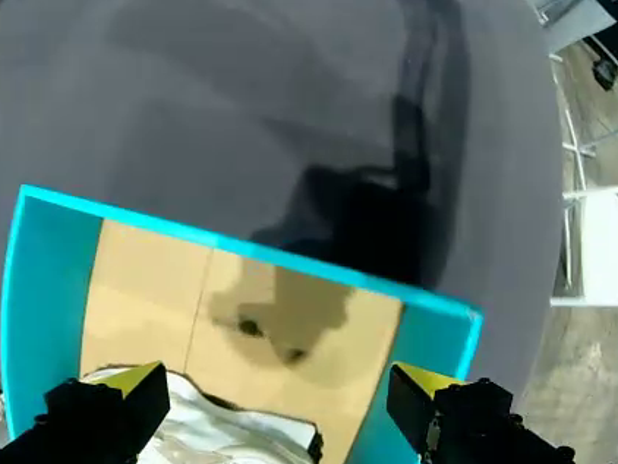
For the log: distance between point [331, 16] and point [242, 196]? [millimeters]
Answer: 283 mm
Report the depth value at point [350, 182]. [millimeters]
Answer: 329 mm
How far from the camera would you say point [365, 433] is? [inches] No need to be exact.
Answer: 11 in
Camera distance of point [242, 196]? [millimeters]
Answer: 322 mm
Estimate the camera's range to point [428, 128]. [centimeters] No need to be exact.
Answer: 34 cm
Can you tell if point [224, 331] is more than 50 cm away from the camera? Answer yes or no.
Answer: no
